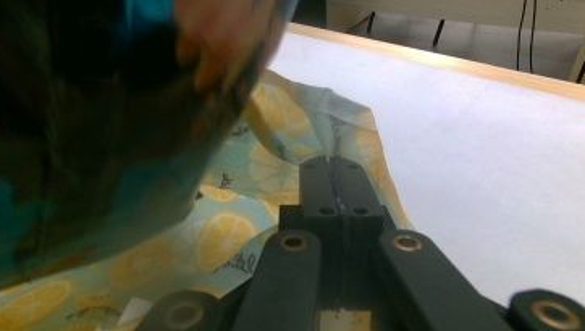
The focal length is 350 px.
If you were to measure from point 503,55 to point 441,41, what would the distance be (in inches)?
12.62

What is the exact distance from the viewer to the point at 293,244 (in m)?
0.071

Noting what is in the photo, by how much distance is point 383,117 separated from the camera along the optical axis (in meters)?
0.336

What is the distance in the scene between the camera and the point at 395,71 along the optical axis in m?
0.390

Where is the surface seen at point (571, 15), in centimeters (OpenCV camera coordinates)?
(93.3, -50.3, 115.3)

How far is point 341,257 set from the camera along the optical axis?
8.1 cm

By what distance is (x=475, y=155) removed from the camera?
0.908 feet

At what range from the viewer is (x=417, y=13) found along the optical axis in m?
1.502

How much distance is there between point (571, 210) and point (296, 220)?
230 millimetres

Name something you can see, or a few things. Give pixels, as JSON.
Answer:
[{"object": "lemon cloth", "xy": [311, 144]}]

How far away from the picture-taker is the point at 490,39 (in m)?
1.710

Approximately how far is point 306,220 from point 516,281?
0.185 metres

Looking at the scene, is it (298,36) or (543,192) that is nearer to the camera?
(543,192)

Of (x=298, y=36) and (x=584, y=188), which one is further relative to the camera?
(x=298, y=36)

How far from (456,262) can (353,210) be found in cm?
17.0

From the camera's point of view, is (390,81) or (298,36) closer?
(390,81)

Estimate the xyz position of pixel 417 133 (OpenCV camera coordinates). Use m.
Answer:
(0.111, -0.029, 0.310)

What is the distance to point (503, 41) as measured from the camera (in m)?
1.665
